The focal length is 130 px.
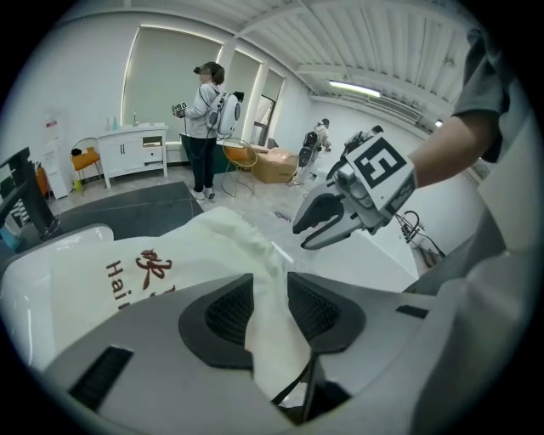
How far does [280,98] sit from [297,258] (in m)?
3.960

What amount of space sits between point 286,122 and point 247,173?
7.369ft

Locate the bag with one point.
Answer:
(267, 339)

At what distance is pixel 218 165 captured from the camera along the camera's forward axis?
2199mm

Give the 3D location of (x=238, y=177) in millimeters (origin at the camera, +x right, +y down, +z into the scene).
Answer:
(-615, -698, 2427)

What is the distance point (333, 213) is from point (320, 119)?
4831mm

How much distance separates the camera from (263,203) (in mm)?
1875

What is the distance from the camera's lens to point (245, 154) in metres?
1.856

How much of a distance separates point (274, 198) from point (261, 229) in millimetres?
848

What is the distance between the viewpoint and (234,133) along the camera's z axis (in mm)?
2745

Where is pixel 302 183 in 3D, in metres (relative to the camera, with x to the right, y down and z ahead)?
(0.837, -0.737, 3.187)

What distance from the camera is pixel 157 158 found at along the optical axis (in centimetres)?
147.9

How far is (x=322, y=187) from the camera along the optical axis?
216mm

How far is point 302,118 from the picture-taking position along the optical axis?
3.649 metres

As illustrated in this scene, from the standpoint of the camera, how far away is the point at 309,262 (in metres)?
1.170

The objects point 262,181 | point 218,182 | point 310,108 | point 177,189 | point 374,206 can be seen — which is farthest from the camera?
point 310,108

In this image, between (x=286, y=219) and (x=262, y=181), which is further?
(x=262, y=181)

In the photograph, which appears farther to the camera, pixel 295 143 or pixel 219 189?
pixel 295 143
